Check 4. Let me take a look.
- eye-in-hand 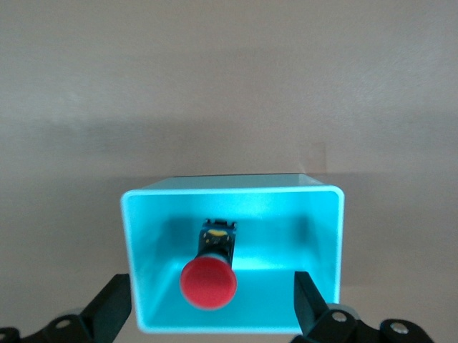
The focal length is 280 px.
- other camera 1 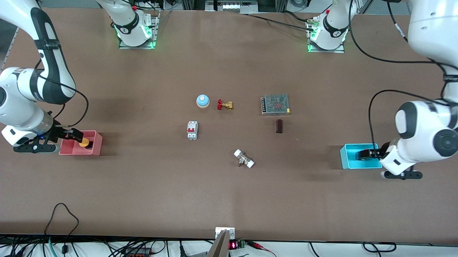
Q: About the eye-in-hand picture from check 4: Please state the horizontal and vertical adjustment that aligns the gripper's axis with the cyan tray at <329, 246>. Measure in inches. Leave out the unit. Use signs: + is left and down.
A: [-3.1, -0.3]
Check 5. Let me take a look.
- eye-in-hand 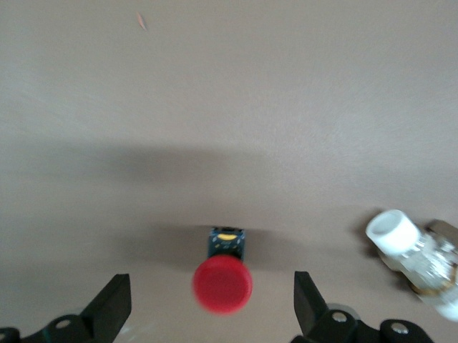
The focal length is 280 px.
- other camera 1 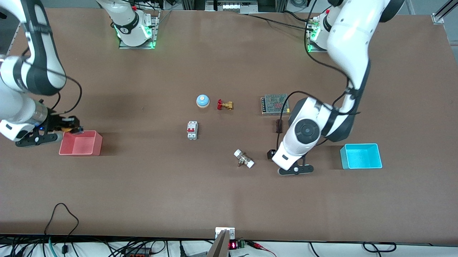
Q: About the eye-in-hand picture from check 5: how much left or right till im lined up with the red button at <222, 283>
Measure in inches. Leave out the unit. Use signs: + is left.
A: -0.2
